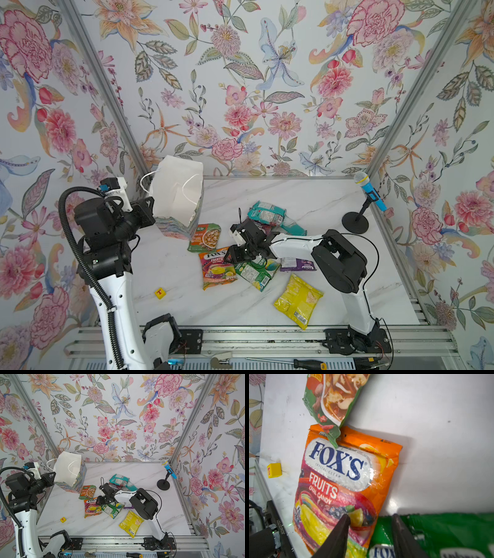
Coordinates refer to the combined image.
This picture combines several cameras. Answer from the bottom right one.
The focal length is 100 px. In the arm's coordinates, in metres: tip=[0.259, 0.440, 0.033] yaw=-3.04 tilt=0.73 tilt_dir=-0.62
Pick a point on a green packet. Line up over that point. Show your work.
Green packet: pixel (449, 530)
Going straight down, the gripper lands at: (368, 519)
Offset right in the picture ~ 0.059 m
Offset up in the picture ~ 0.008 m (measured parallel to the ground, though from here the point appears below the landing spot)
Picture right, in the arm's axes = (cos(yaw), sin(yaw)) = (cos(-3.04), sin(-3.04)) = (-0.995, -0.101)
Picture up, in the arm's axes = (-sin(yaw), cos(yaw)) = (0.101, -0.995)
Move = offset right * picture right + offset up * picture up = 0.059 * (-0.995, -0.101) + 0.008 * (0.101, -0.995) = (-0.058, -0.014) m
Target = tip + move = (0.259, 0.440) + (-0.058, -0.014) = (0.201, 0.426) m
Distance to move = sqrt((-0.058)**2 + (-0.014)**2) = 0.060 m
Already lined up (within 0.02 m)? 0.060 >= 0.02, so no
